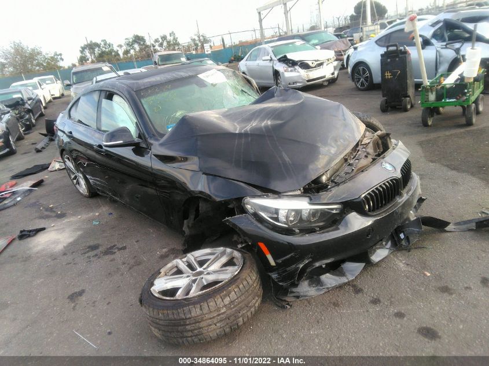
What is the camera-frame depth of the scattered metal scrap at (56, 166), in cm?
772.7
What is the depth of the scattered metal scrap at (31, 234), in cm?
472.3
